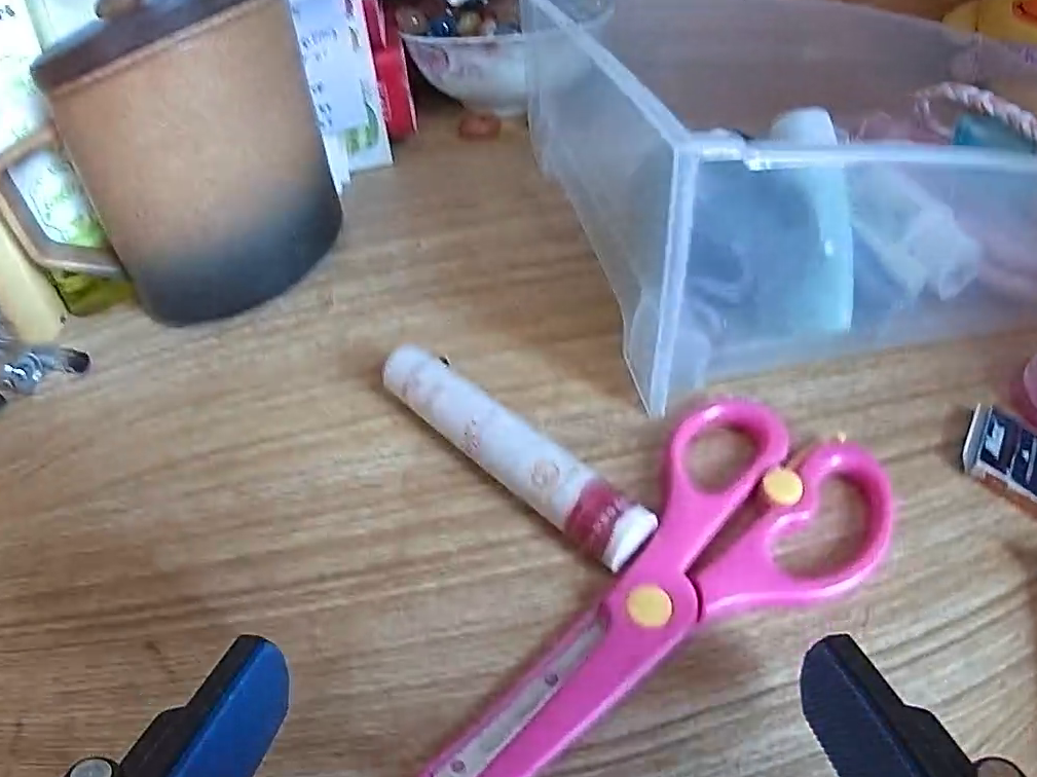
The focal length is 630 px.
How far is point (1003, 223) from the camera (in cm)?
13.4
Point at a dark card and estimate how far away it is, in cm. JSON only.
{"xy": [1035, 472], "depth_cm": 14.0}
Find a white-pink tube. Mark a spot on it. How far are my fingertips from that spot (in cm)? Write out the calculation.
Where the fingertips would meet: pixel (544, 628), depth ≈ 13.1 cm
White-pink tube: pixel (515, 458), depth ≈ 14.9 cm
Ahead = object depth - fingertip depth = 14.9 - 13.1 = 1.8 cm
Right of the fingertips ≈ -0.7 cm
Down from the fingertips ≈ -3.6 cm
Total distance = √(ahead² + right² + down²) = √(1.8² + (-0.7)² + (-3.6)²) = 4.1 cm
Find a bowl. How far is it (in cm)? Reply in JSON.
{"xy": [475, 61], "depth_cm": 23.9}
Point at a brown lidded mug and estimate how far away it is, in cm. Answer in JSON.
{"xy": [197, 149], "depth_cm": 14.9}
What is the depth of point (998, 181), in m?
0.12
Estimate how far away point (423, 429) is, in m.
0.17
